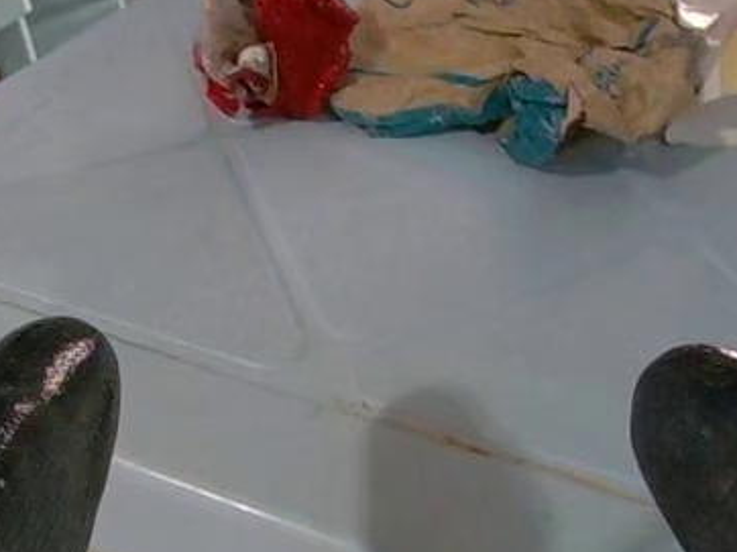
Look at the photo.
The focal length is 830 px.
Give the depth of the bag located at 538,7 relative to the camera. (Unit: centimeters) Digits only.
27.4

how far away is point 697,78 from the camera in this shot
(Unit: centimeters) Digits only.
24.1

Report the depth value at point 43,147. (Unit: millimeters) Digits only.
269

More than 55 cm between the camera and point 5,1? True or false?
true

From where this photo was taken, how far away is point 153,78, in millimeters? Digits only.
309

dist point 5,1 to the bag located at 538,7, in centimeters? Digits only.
102.7

